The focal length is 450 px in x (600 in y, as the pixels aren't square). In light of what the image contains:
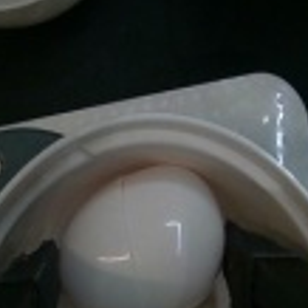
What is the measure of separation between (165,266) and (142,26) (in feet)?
0.356

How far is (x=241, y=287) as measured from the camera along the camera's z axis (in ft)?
0.418

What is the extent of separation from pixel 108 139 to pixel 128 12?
0.331 ft

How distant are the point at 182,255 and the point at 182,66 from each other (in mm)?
97

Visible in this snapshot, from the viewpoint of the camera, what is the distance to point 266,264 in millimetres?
115

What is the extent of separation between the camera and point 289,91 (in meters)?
0.175

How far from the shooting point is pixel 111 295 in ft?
0.399

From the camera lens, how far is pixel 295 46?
0.210 meters

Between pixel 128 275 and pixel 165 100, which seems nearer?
pixel 128 275

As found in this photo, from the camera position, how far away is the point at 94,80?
201 mm

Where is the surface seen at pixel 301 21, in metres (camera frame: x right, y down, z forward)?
(0.067, -0.045, 0.212)

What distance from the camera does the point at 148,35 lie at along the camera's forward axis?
206 millimetres

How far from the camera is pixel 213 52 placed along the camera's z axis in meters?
0.207

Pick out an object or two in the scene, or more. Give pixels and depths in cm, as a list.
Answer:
- white egg (139, 261): 12.1 cm

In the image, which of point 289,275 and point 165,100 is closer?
point 289,275

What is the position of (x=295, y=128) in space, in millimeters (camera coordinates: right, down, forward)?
(53, -7, 173)

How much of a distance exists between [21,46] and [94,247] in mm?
106
